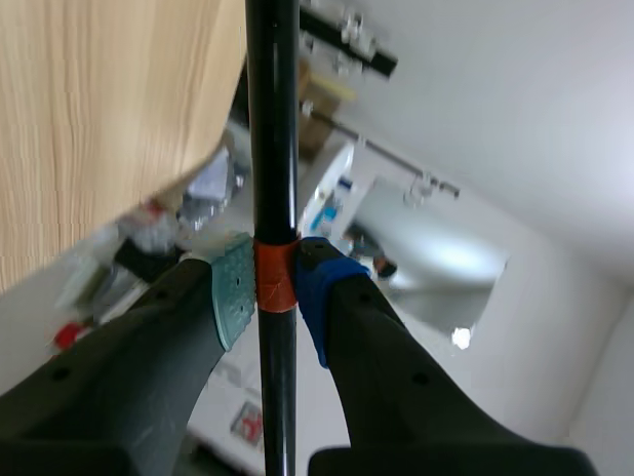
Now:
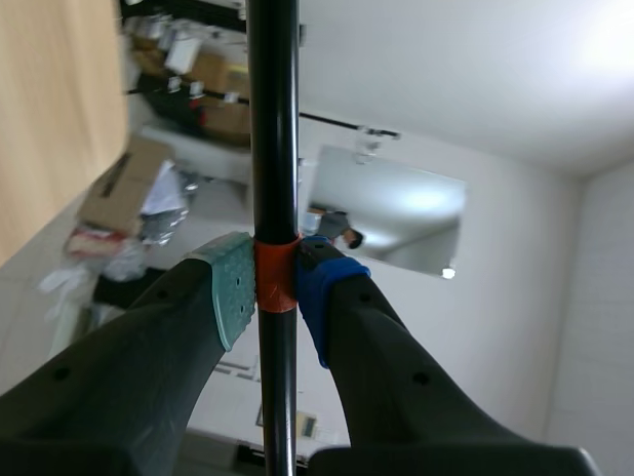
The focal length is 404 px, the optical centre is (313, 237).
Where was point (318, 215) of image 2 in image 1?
[352, 242]
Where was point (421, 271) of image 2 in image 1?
[434, 325]
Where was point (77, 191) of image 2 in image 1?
[159, 183]
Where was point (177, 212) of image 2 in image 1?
[219, 201]
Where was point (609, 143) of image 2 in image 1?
out of view
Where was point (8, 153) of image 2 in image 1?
[114, 138]
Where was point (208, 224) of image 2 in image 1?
[244, 219]
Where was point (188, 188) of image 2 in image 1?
[235, 179]
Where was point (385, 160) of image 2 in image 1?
[434, 209]
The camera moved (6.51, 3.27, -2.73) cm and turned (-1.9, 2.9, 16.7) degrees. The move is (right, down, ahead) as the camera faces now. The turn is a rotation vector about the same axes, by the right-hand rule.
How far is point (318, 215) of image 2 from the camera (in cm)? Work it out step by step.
In image 1: (352, 242)
Lens distortion: small
Without the rotation = (352, 242) rotated by (1.9, -2.9, -16.7) degrees = (330, 220)
Shift in x = 330 - 318 = 12 px
Pixels from centre = 330 - 313 = 17 px
Depth = (focal length * move right - pixels from centre * move ahead) / shift = (404 * 6.51 - 17 * (-2.73)) / 12 = (2630.04 - (-46.41)) / 12 = 2676.45 / 12 = 223.0 cm
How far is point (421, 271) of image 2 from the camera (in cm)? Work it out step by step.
In image 1: (434, 325)
Lens distortion: small
Without the rotation = (434, 325) rotated by (1.9, -2.9, -16.7) degrees = (429, 275)
Shift in x = 429 - 421 = 8 px, too small to triangulate
Estimated depth ≈ 236.1 cm
